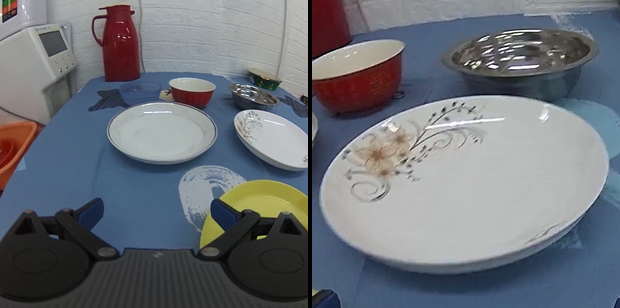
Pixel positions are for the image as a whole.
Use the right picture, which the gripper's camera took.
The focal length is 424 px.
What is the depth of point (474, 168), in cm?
29.5
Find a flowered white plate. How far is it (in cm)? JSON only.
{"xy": [463, 176], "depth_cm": 28.8}
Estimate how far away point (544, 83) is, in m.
0.340
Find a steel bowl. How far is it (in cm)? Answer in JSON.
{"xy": [520, 60], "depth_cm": 41.3}
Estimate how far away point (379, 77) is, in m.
0.375
